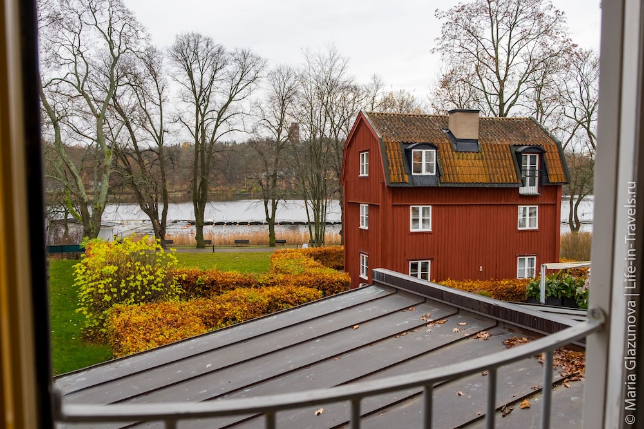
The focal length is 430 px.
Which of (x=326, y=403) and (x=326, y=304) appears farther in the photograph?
(x=326, y=304)

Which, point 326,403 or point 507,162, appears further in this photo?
point 507,162

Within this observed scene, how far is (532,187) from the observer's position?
13.9 metres

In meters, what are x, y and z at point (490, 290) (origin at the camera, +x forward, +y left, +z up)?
(11.33, -4.44, -2.01)

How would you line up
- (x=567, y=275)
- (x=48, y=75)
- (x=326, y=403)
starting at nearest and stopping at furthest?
(x=326, y=403) → (x=567, y=275) → (x=48, y=75)

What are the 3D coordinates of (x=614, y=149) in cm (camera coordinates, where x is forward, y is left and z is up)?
(132, -90, 20)

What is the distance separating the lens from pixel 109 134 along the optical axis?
16.0m

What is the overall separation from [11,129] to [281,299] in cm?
842

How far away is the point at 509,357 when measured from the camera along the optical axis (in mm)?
1153

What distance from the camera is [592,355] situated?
1.41 meters

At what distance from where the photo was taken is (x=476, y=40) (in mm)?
17172

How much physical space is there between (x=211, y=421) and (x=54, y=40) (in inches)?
522

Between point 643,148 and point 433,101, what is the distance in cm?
1906

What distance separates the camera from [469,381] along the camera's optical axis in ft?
8.85

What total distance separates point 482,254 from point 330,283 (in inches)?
220

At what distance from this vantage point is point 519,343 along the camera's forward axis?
312 cm

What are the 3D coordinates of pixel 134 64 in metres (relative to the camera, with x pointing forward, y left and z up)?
(15.59, 6.80, 5.44)

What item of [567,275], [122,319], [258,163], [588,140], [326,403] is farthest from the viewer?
[258,163]

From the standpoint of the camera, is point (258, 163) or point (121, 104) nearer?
point (121, 104)

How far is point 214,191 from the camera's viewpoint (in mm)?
23016

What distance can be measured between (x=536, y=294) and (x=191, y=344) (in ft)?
28.5

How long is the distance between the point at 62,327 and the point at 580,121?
1895 cm

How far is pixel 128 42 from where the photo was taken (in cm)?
1476
